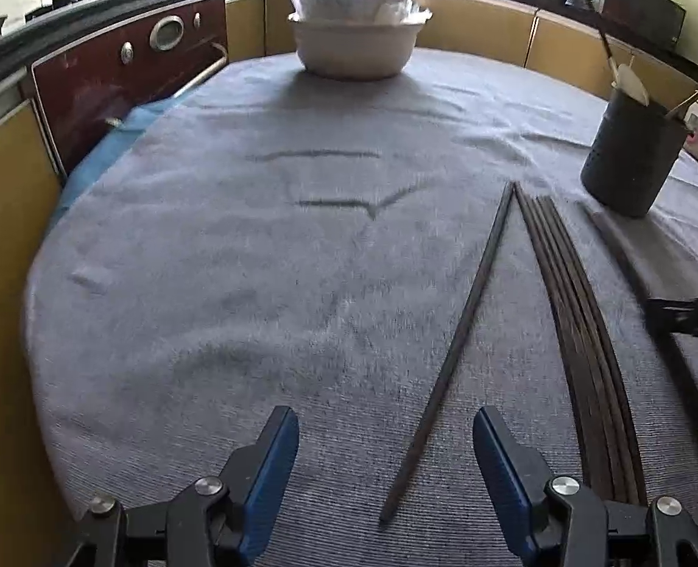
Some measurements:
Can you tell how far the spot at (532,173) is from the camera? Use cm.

Approximately 28.5 cm

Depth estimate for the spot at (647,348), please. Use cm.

Approximately 16.5 cm

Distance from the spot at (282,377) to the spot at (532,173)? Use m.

Approximately 0.264 m

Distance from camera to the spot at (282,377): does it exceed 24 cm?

No

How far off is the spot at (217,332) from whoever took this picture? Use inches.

Approximately 6.7 in

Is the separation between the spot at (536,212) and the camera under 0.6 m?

Yes

